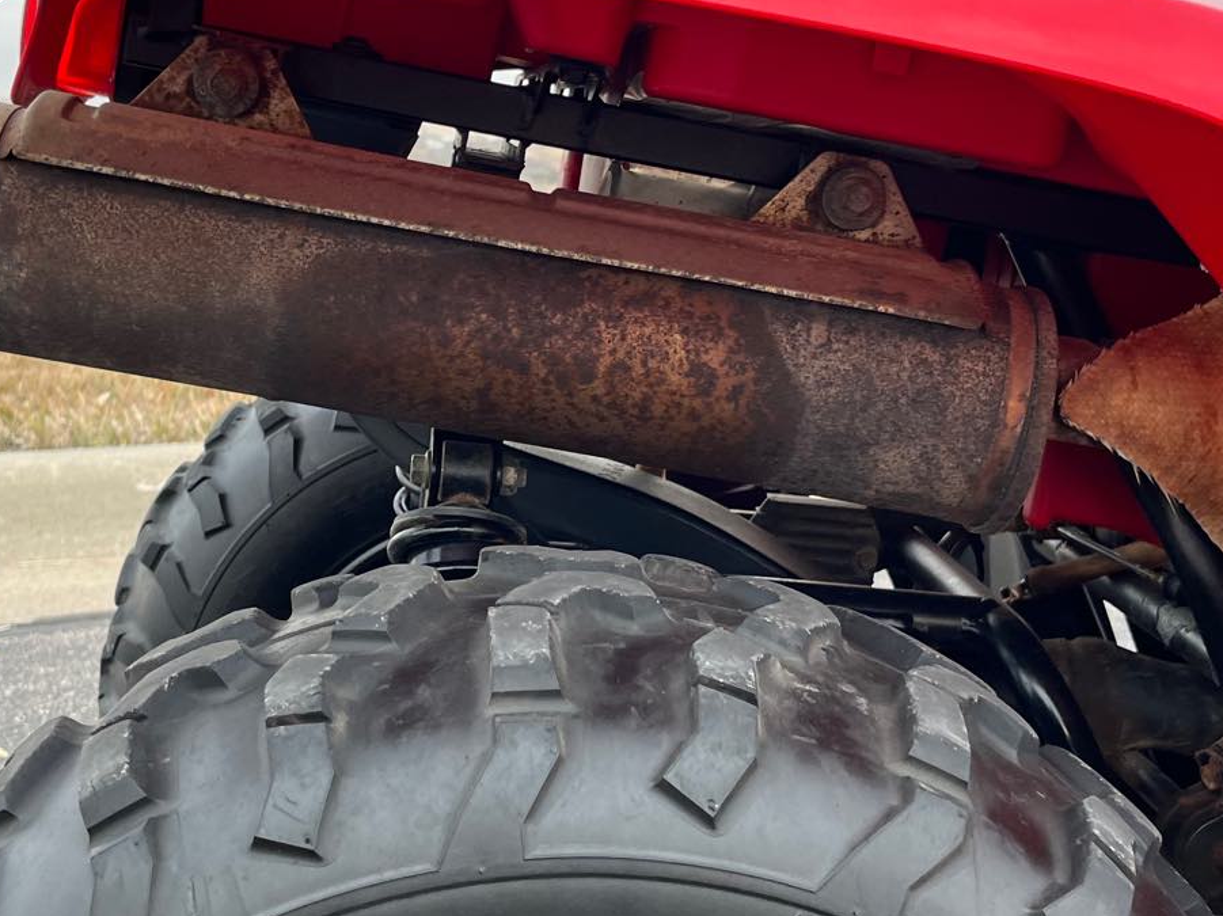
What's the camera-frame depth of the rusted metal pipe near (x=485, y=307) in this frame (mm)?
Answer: 904 millimetres
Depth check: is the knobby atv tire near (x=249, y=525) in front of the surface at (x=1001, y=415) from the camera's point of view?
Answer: no
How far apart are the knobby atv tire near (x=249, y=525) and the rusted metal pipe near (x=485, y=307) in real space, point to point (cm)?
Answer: 65.5 centimetres
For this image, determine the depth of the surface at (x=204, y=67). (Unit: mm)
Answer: 933 millimetres
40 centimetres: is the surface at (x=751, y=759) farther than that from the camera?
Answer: yes
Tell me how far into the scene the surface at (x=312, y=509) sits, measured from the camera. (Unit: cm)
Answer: 152.6 centimetres
